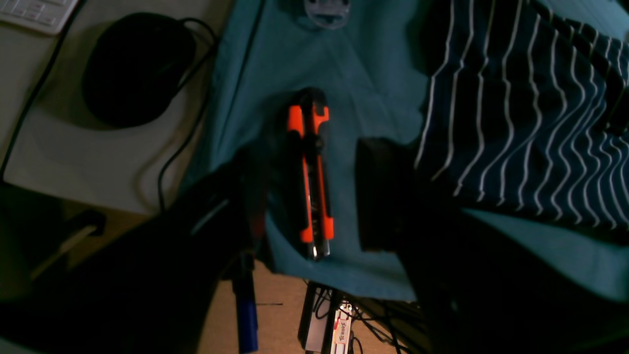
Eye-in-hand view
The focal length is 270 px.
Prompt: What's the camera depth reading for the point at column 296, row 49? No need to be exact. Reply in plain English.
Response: Looking through the camera, the point at column 296, row 49 is about 11 inches away.

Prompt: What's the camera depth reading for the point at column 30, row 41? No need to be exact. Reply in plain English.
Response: From where the picture was taken, the point at column 30, row 41 is about 9 inches away.

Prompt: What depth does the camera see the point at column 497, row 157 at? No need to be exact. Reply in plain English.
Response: The distance between the lens and the point at column 497, row 157 is 11 inches.

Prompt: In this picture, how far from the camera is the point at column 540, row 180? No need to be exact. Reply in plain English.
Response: By my estimate, the point at column 540, row 180 is 12 inches from the camera.

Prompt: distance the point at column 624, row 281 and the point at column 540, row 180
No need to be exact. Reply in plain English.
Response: Taking depth into account, the point at column 624, row 281 and the point at column 540, row 180 are 7 inches apart.

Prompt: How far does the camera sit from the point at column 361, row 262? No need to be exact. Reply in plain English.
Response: The point at column 361, row 262 appears at a camera distance of 10 inches.

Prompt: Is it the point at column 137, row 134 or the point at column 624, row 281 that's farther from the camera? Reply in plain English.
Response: Of the point at column 137, row 134 and the point at column 624, row 281, the one farther from the camera is the point at column 624, row 281.

